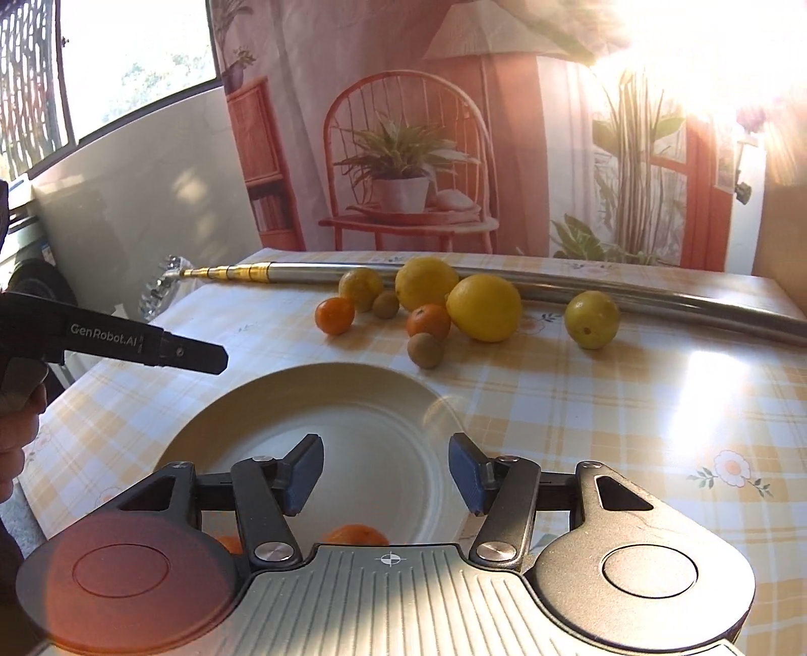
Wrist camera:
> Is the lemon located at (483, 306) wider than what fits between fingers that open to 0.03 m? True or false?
true
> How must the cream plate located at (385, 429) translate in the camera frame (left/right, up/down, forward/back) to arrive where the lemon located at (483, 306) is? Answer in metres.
0.076 to the right, 0.085 up and 0.044 forward
